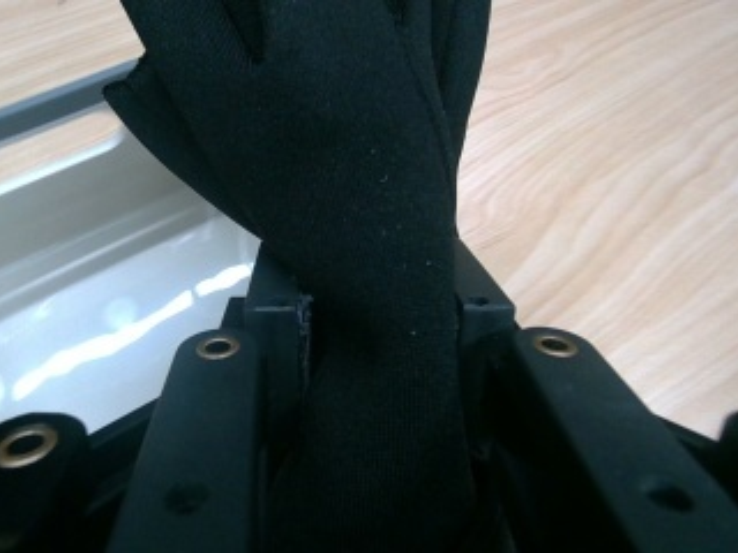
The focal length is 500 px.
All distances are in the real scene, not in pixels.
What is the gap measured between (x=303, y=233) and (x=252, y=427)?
3.6cm

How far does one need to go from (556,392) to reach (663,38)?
0.442m

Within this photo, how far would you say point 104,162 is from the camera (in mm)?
226

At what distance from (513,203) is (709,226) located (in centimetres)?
12.9

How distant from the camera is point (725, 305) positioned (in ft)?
1.026

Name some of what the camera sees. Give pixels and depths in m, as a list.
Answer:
- glove (354, 173): 0.081 m

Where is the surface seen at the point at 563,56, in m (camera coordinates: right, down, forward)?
(0.141, -0.161, 0.377)

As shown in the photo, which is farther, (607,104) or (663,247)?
(607,104)

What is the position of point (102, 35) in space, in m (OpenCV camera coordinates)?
(-0.173, -0.157, 0.309)

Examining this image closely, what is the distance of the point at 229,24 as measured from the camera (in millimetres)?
76

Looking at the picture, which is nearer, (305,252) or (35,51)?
(305,252)

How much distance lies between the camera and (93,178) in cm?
22.9

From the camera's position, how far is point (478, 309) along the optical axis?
0.085m

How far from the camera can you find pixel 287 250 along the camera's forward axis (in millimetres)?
87

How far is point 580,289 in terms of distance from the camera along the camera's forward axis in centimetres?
29.9

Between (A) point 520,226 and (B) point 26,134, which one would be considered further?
(A) point 520,226

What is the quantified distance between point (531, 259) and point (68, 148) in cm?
27.4

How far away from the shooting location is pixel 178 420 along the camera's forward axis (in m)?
0.059
